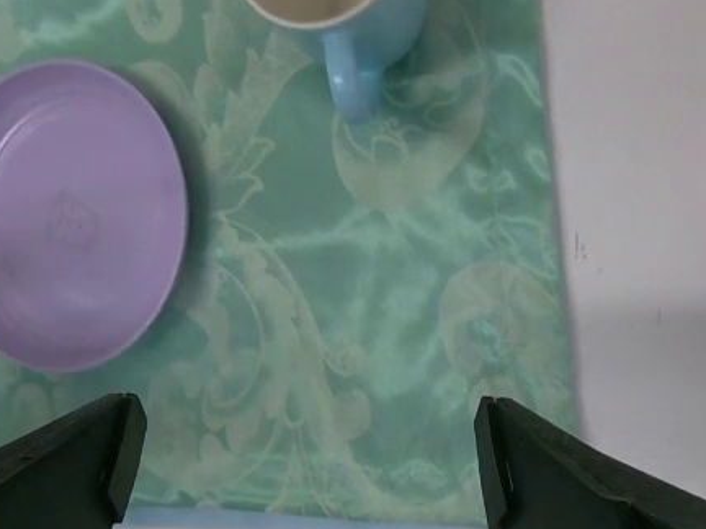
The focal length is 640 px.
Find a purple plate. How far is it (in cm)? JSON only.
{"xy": [61, 198], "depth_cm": 43.1}
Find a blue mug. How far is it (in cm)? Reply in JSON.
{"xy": [379, 10], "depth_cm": 27.9}
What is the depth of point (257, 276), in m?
0.393
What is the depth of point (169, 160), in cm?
39.7
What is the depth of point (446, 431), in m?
0.362
